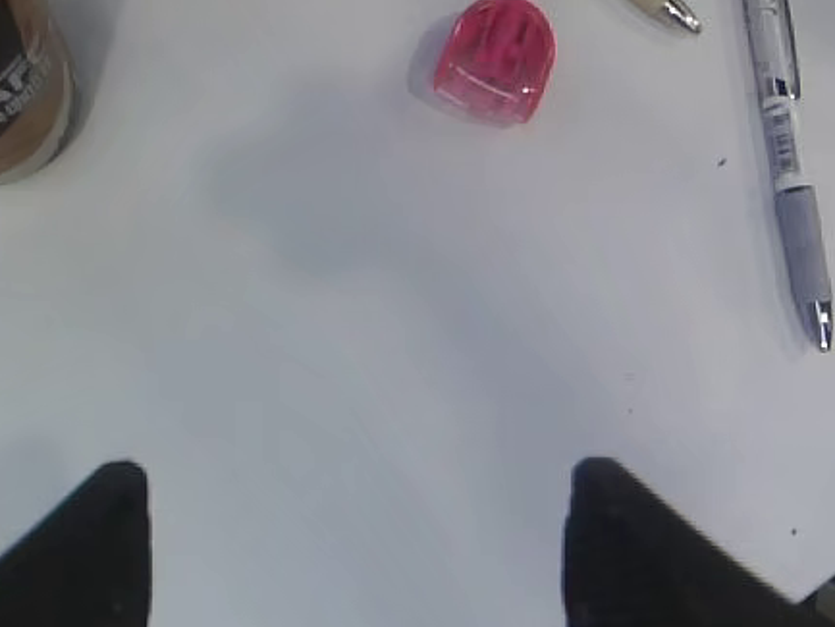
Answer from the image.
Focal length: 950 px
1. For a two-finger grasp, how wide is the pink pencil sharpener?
3.5 cm
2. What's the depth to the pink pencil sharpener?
32.0 cm
